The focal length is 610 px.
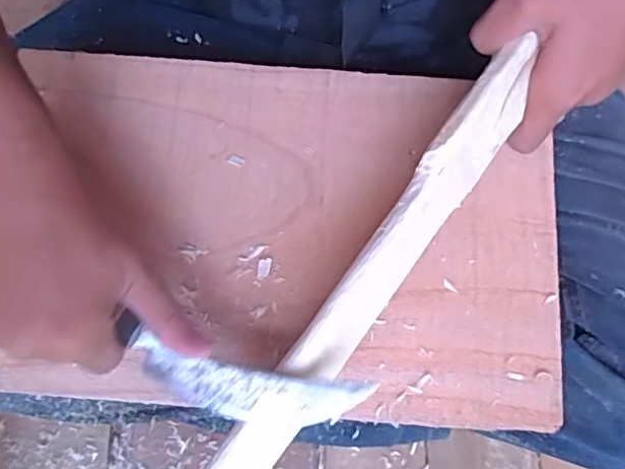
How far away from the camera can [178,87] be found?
0.364 metres

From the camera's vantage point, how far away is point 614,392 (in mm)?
341

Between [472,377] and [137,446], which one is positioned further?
[137,446]

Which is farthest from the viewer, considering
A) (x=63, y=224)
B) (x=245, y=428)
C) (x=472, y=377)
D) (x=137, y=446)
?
(x=137, y=446)

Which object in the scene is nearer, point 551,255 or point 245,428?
point 245,428

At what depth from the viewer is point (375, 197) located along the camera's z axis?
358mm

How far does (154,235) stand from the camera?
1.117ft

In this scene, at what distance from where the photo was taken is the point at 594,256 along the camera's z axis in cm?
36.2

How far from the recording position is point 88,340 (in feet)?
0.853

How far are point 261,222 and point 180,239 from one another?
0.047m

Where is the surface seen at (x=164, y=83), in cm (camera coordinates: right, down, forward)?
(-9.1, -9.3, 36.5)

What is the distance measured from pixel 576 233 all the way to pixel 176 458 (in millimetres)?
355

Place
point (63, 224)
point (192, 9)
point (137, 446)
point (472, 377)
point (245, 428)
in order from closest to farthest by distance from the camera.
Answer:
point (63, 224) → point (245, 428) → point (472, 377) → point (192, 9) → point (137, 446)

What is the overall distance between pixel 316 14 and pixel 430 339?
211 millimetres

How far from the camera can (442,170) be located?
0.307 metres

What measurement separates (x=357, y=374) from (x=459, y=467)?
24.8cm

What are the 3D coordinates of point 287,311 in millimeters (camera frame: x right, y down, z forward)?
(-14, 42, 335)

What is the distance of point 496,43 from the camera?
316mm

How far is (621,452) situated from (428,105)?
22.5cm

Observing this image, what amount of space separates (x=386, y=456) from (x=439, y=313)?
230mm

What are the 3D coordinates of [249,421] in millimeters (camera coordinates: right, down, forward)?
(-31, 89, 289)

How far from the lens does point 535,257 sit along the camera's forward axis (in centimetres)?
35.4
